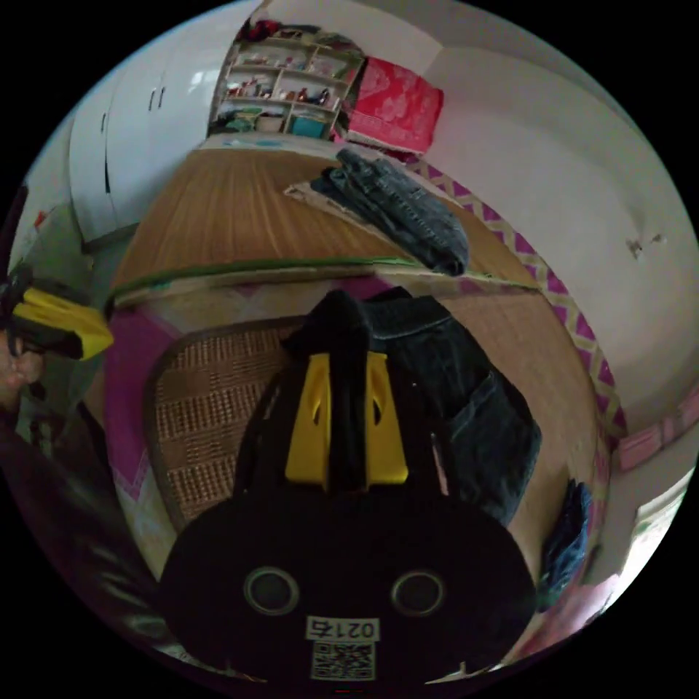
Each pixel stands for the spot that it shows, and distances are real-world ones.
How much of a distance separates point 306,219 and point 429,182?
7.414 ft

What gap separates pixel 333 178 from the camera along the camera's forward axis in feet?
1.650

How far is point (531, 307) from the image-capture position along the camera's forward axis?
0.914 meters

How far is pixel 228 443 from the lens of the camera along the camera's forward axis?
21.8cm

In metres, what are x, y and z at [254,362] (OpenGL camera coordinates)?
(-0.141, -0.009, -0.275)

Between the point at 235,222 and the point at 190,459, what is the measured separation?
0.531 metres

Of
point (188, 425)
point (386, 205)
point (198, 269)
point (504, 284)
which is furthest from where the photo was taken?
point (504, 284)

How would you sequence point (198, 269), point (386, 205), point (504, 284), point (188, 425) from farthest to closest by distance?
1. point (504, 284)
2. point (386, 205)
3. point (198, 269)
4. point (188, 425)

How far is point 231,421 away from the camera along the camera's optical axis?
227mm

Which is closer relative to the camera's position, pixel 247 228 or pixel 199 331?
pixel 199 331

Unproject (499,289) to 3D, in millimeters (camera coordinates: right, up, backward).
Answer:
(673, 307, -794)

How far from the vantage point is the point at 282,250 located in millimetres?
415

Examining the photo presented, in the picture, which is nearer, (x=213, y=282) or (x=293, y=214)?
(x=213, y=282)

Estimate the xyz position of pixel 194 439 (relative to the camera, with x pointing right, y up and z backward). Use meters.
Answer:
(-0.198, -0.103, -0.199)

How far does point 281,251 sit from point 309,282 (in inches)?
4.23

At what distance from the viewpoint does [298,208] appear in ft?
1.730

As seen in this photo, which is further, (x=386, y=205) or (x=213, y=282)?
(x=386, y=205)

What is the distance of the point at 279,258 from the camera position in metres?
0.396

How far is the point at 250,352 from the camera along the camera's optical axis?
0.279 m

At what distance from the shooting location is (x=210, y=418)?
219mm

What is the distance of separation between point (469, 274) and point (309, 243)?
0.629m

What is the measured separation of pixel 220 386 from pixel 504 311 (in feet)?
3.065

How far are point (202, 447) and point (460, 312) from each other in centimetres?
65.5
